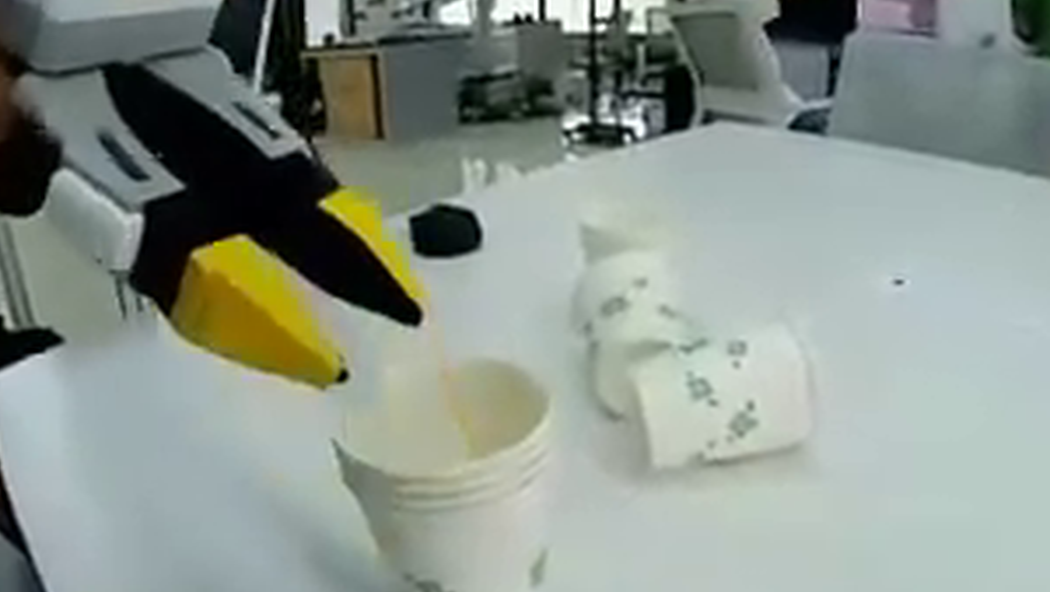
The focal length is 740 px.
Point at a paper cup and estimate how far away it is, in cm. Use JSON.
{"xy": [719, 401], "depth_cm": 33.7}
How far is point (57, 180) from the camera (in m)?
0.156
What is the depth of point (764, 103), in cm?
224.8
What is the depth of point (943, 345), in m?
0.486
